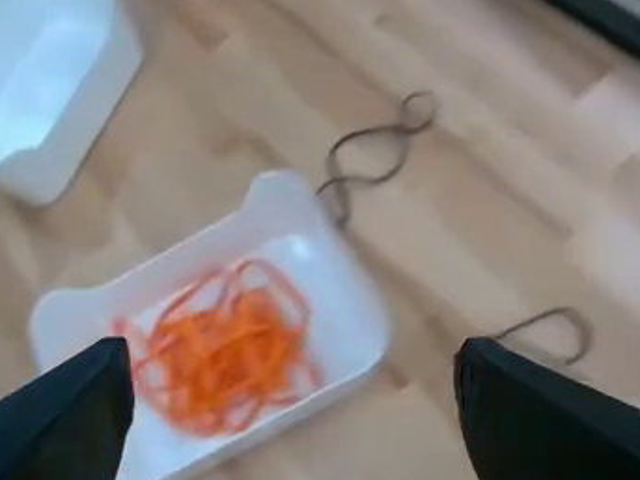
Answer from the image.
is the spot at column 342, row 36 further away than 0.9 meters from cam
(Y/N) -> N.
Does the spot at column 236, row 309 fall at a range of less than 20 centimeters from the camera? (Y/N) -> N.
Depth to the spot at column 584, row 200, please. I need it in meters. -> 0.429 meters.
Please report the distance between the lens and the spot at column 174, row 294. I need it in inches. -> 17.2 inches.
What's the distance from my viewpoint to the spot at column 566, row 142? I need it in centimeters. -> 44.7 centimeters.
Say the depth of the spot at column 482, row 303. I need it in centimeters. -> 41.2 centimeters.
